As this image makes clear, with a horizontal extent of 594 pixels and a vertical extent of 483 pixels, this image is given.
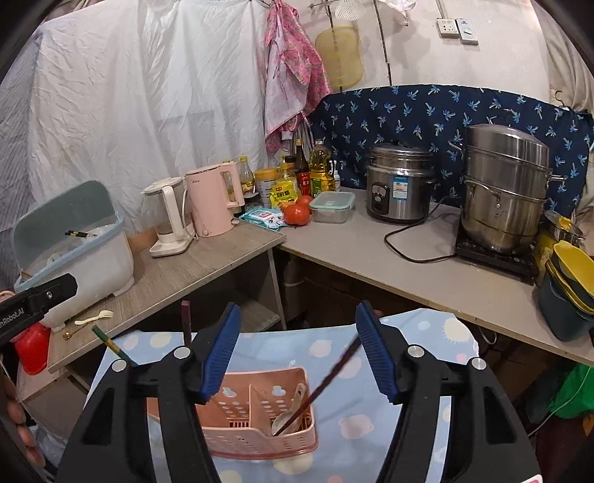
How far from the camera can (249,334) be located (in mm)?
418

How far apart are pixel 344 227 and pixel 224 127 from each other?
2.122 feet

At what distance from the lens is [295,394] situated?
8.91 inches

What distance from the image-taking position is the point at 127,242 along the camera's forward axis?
1.610 feet

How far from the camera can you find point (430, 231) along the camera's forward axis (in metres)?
0.685

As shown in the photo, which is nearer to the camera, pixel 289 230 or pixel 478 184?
pixel 478 184

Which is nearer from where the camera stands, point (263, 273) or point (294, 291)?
point (263, 273)

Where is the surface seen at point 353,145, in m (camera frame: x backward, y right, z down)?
(-1.041, 0.271, -0.519)

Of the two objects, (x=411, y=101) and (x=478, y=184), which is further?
(x=411, y=101)

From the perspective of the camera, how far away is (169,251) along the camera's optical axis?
0.645m

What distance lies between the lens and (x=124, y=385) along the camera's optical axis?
0.049 meters

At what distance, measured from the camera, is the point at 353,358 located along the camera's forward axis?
346 mm

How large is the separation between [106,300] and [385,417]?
0.695m

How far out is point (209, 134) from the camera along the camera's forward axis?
2.660ft

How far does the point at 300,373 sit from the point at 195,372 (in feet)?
0.558

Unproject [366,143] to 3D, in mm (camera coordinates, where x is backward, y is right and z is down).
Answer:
(-984, 324, -505)

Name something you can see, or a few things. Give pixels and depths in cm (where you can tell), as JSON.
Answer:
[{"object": "rice cooker", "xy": [399, 183], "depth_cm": 66.4}, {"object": "steel steamer pot", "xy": [505, 189]}, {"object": "spotted blue cloth", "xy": [357, 402], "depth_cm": 27.6}, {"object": "dark red chopstick", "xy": [327, 378]}, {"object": "pink utensil caddy", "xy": [256, 435], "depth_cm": 16.1}, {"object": "pale spoon", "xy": [287, 414]}]

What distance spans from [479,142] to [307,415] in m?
0.642
